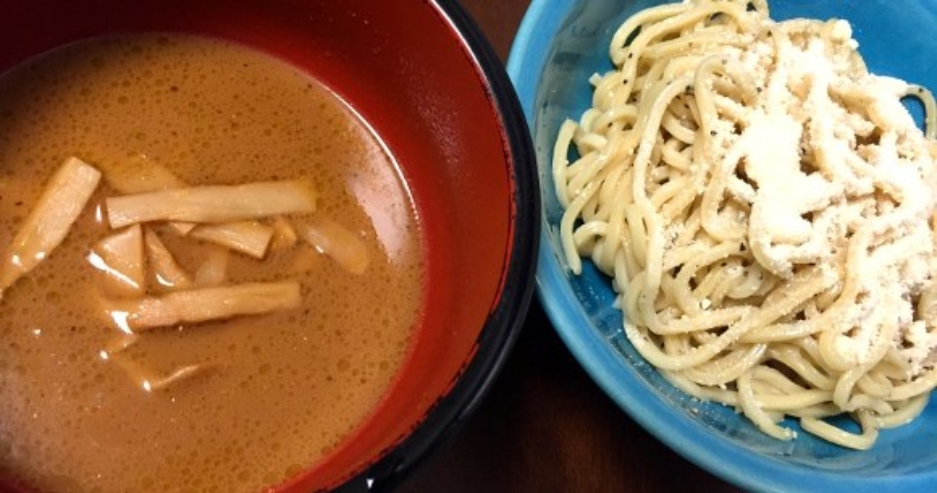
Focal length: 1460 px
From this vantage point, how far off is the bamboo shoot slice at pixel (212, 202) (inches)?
13.7 inches or so.
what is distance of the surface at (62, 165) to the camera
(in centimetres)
Maybe 34.5 centimetres.
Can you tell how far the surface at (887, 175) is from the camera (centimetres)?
Maybe 39.8 centimetres.
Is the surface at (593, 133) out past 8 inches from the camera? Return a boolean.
True
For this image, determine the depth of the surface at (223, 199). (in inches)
13.7 inches, roughly.
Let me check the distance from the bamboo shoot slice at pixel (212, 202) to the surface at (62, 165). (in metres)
It comes to 0.036 metres.
